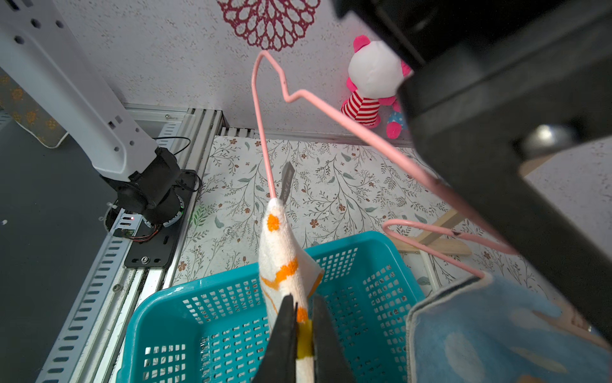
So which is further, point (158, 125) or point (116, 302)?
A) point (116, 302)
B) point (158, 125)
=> B) point (158, 125)
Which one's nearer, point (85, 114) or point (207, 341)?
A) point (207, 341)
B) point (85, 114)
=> B) point (85, 114)
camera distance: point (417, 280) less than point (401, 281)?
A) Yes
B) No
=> B) No
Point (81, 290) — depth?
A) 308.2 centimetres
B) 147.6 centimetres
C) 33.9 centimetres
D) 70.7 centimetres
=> C) 33.9 centimetres
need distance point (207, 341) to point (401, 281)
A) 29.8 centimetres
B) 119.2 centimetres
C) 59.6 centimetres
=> A) 29.8 centimetres
